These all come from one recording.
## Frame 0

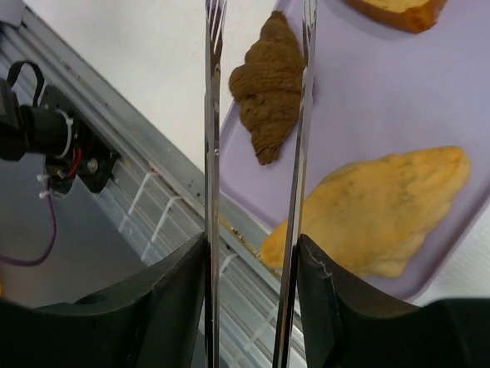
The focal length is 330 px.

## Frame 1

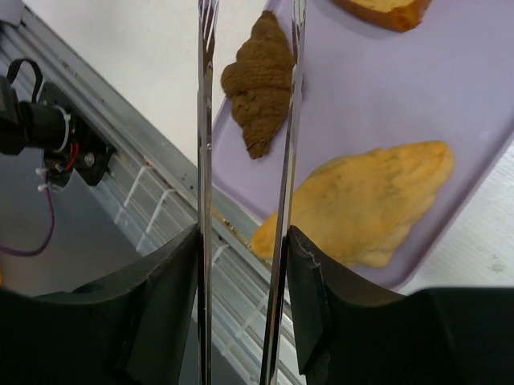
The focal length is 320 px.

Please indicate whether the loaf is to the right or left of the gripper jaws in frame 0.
right

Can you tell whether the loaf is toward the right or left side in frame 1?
right

